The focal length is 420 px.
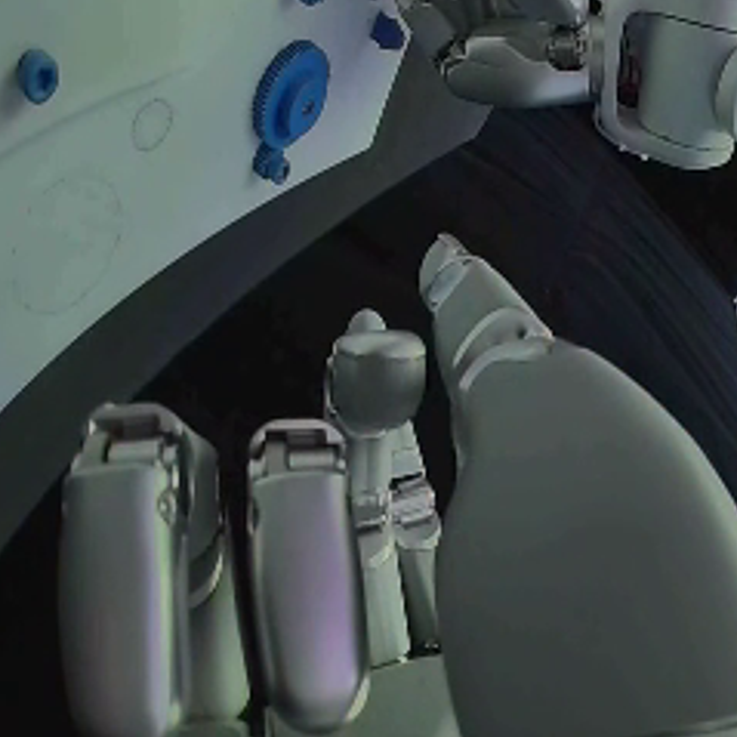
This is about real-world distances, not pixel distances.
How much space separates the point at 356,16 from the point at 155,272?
0.631 feet

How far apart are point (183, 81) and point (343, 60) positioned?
0.142 metres

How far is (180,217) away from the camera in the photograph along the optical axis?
0.825 feet

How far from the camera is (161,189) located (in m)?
0.224

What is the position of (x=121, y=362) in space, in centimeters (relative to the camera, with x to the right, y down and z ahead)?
(-18.3, -0.6, 28.8)

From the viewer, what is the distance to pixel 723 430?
1278 mm

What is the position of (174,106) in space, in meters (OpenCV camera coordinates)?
(-0.104, -0.107, 0.195)

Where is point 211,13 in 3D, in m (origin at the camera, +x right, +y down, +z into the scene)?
(-0.084, -0.136, 0.176)

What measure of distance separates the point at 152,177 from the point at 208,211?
0.062 m

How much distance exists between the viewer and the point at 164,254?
258 millimetres

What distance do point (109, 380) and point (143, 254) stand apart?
9.2cm

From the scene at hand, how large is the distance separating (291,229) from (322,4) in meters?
0.203

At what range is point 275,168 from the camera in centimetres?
28.1

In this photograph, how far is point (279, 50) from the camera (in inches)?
9.12

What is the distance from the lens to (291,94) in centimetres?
24.4

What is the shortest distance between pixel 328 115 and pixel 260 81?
0.098 meters

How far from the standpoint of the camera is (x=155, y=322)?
305 mm

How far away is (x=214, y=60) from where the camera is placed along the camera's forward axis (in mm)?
197
